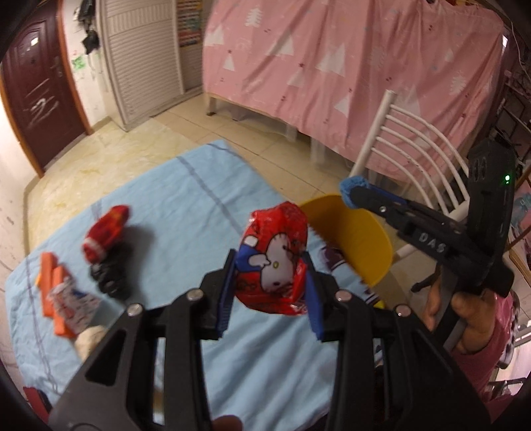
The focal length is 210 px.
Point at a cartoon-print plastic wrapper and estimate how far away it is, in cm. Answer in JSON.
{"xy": [269, 265], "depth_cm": 10.5}
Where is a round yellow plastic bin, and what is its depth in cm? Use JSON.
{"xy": [354, 231], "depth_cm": 47.1}
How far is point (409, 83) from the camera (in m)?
0.817
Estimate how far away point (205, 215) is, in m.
0.248
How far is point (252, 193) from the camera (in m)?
0.274
